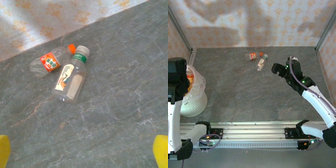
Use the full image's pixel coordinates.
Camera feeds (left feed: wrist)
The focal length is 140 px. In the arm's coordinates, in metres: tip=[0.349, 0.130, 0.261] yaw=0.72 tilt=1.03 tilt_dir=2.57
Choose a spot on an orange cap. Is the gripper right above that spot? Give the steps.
Orange cap: at (72, 48)
Where the gripper would land: (132, 159)
Gap right in the picture ≈ -0.123 m
Gap up in the picture ≈ 0.312 m
Picture right, in the arm's axes = (cos(yaw), sin(yaw)) = (cos(0.72), sin(0.72)) = (0.752, 0.659)
Picture up, in the arm's axes = (-sin(yaw), cos(yaw)) = (-0.659, 0.752)
Move = gap right × picture right + gap up × picture up = -0.123 × (0.752, 0.659) + 0.312 × (-0.659, 0.752) = (-0.298, 0.154) m
New position = tip + move = (0.349, 0.130) + (-0.298, 0.154) = (0.051, 0.284) m
Length of the move = √((-0.298)² + 0.154²) = 0.335 m
Lined up (within 0.02 m)? 0.335 ≥ 0.02, so no
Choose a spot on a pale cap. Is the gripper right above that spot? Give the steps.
Pale cap: at (83, 51)
Where the gripper would land: (132, 159)
Gap right in the picture ≈ -0.080 m
Gap up in the picture ≈ 0.274 m
Picture right, in the arm's axes = (cos(yaw), sin(yaw)) = (cos(0.72), sin(0.72)) = (0.752, 0.659)
Picture up, in the arm's axes = (-sin(yaw), cos(yaw)) = (-0.659, 0.752)
Move = gap right × picture right + gap up × picture up = -0.080 × (0.752, 0.659) + 0.274 × (-0.659, 0.752) = (-0.241, 0.153) m
New position = tip + move = (0.349, 0.130) + (-0.241, 0.153) = (0.108, 0.283) m
Length of the move = √((-0.241)² + 0.153²) = 0.285 m
Lined up (within 0.02 m)? 0.285 ≥ 0.02, so no
